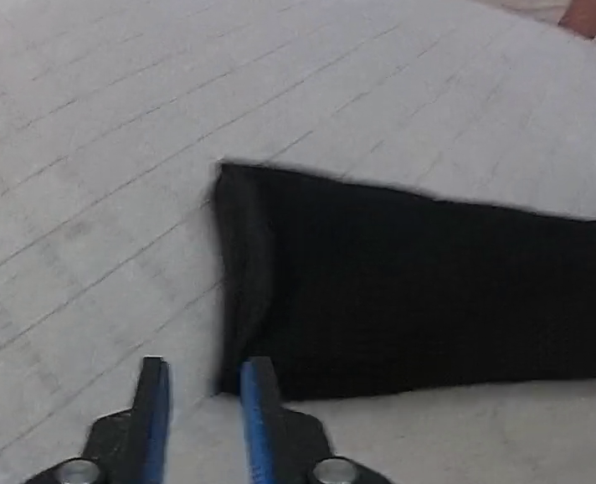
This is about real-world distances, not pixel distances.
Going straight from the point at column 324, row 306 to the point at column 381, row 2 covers 14.5 in.
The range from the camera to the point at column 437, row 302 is 8.9 in.
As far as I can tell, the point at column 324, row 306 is 8.2 in from the camera.
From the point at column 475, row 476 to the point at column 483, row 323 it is 2.8 in.
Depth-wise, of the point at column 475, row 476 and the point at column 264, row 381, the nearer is the point at column 264, row 381.
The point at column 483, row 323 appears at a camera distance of 9.2 in.
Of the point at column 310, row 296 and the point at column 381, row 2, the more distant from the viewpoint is the point at column 381, row 2.
